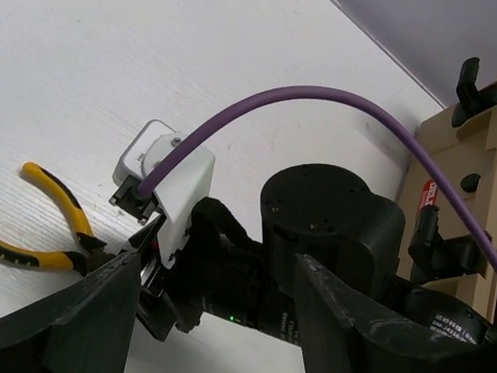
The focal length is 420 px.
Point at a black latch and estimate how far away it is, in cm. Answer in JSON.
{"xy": [441, 259], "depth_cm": 40.7}
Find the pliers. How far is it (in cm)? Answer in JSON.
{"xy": [66, 260], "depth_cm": 35.0}
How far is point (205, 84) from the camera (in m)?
0.489
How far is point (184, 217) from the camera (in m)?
0.249
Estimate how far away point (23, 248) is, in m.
0.338
